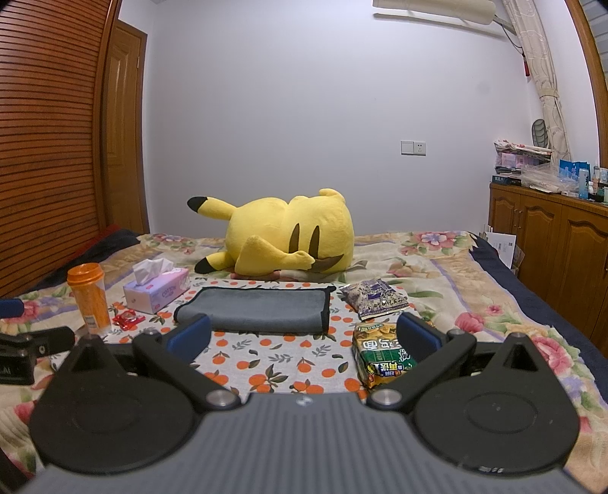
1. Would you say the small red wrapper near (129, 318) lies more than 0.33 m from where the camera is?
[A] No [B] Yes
B
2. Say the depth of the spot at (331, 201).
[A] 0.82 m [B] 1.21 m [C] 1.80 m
A
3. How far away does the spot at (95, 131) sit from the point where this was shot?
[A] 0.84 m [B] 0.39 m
A
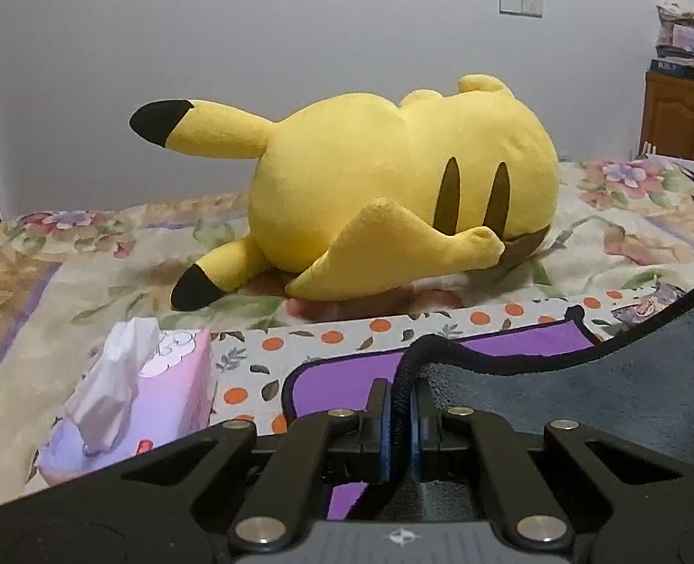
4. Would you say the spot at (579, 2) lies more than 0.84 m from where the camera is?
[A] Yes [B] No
A
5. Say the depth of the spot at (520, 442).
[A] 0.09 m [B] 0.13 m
A
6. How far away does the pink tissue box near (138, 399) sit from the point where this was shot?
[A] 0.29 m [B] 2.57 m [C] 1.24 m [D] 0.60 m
A
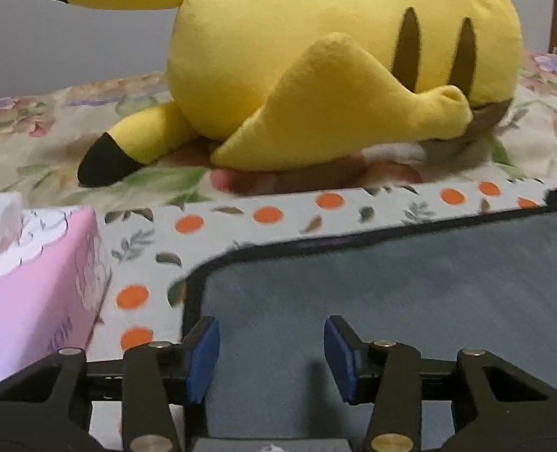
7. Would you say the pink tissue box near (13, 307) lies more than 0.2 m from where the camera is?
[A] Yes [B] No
B
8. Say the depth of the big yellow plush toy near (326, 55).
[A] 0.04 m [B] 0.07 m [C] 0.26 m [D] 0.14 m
C
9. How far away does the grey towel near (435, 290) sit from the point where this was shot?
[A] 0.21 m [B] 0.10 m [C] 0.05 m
A
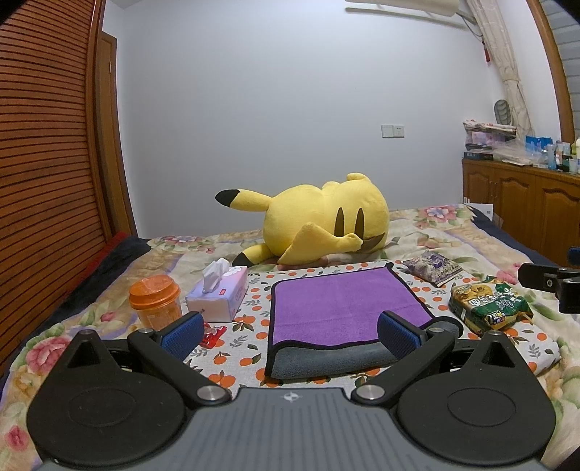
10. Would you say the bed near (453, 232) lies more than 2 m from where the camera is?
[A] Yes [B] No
B
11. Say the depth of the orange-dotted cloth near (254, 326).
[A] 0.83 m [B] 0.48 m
B
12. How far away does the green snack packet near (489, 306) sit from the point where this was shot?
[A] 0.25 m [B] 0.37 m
B
